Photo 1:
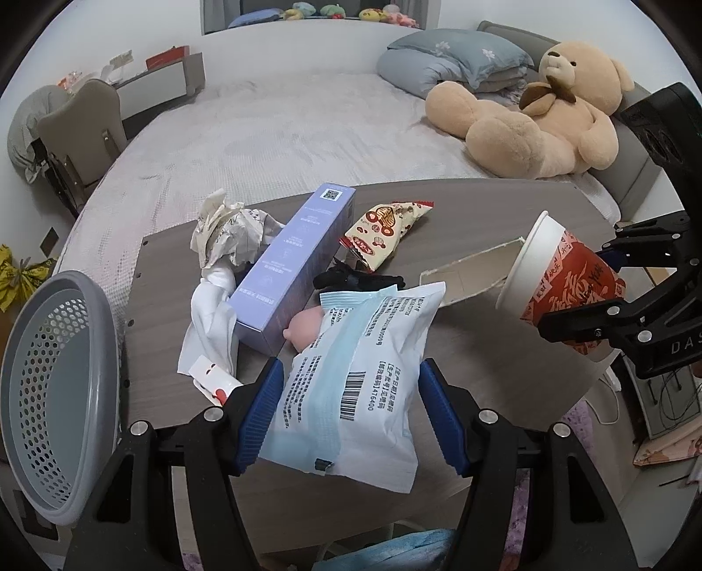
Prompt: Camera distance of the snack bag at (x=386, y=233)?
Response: Around 9 in.

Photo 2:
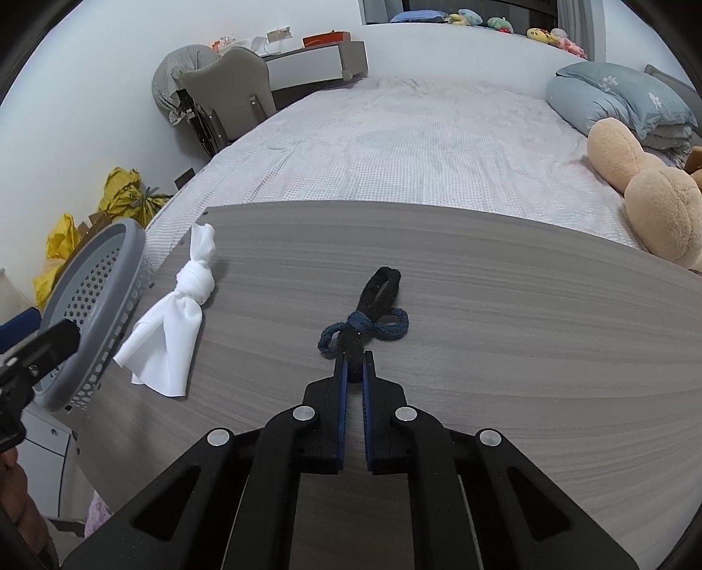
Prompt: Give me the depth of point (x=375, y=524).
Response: Around 4 in.

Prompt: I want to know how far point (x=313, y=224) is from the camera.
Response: Around 8 in.

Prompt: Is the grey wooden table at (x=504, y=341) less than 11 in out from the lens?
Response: Yes.

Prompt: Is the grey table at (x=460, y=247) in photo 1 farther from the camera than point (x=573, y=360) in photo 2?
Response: Yes.

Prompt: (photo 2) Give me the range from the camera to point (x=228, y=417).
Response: Around 5 in.

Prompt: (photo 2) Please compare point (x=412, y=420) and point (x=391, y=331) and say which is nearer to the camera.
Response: Point (x=412, y=420).

